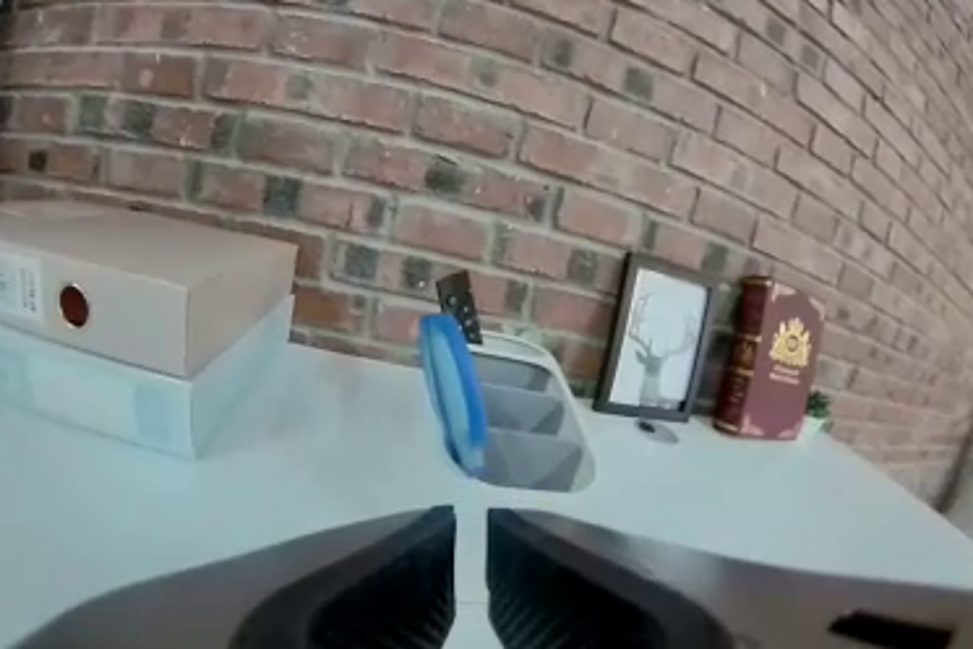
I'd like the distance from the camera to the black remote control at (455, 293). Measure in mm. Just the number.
295
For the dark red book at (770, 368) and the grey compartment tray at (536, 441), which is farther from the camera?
dark red book
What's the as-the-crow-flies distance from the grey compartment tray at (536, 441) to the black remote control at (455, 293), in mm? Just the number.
128
